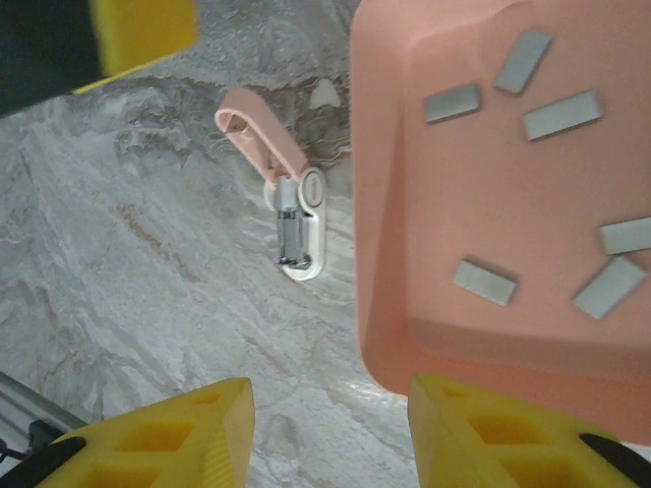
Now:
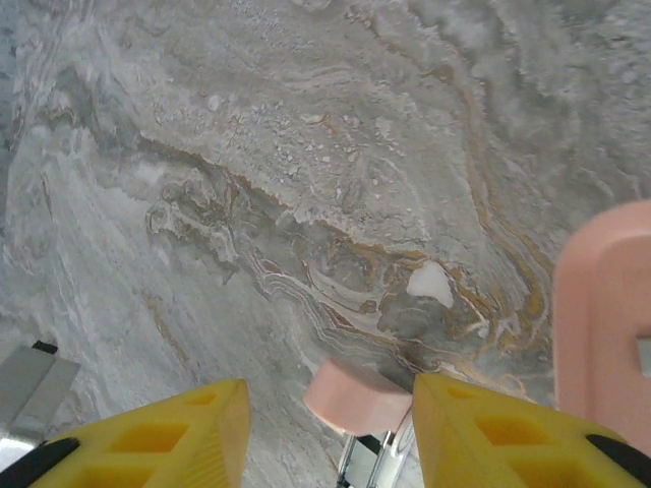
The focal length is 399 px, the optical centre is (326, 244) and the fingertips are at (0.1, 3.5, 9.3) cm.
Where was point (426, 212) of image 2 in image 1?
[314, 47]
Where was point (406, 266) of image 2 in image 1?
[307, 90]
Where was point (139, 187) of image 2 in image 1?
[107, 122]
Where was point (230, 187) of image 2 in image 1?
[178, 90]
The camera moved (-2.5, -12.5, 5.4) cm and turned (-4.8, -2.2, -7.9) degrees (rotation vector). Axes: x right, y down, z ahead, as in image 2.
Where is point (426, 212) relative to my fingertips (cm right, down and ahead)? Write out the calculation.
Same point in image 1: (314, 47)
Lens distortion: small
Without the rotation = (314, 47) rotated by (4.8, 2.2, 7.9) degrees = (360, 5)
Shift in y = 5 - 212 = -207 px
Pixels from centre = 5 - 244 = -239 px
Depth = (focal length · move down - pixels from centre · move ahead) / shift = (399 · (-12.5) - (-239) · 5.4) / (-207) = (-4987.5 - (-1290.6)) / (-207) = -3696.9 / (-207) = 17.9 cm
Right of the camera = (x - centre x) · depth / focal length = (426 - 326) · 17.9 / 399 = 4.5 cm
Down from the camera = (y - centre y) · depth / focal length = (212 - 244) · 17.9 / 399 = -1.4 cm
Offset = (right, down, depth) - fingertips = (4.5, -1.4, 17.9) - (0.1, 3.5, 9.3) = (4.4, -4.9, 8.6) cm
Would the fingertips close on that exact spot? no
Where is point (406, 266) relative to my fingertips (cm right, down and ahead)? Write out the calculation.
Same point in image 1: (307, 90)
Lens distortion: small
Without the rotation = (307, 90) rotated by (4.8, 2.2, 7.9) degrees = (346, 50)
Shift in y = 50 - 266 = -216 px
Pixels from centre = 50 - 244 = -194 px
Depth = (focal length · move down - pixels from centre · move ahead) / shift = (399 · (-12.5) - (-194) · 5.4) / (-216) = (-4987.5 - (-1047.6)) / (-216) = -3939.9 / (-216) = 18.2 cm
Right of the camera = (x - centre x) · depth / focal length = (406 - 326) · 18.2 / 399 = 3.6 cm
Down from the camera = (y - centre y) · depth / focal length = (266 - 244) · 18.2 / 399 = 1.0 cm
Offset = (right, down, depth) - fingertips = (3.6, 1.0, 18.2) - (0.1, 3.5, 9.3) = (3.5, -2.5, 8.9) cm
Would the fingertips close on that exact spot? no
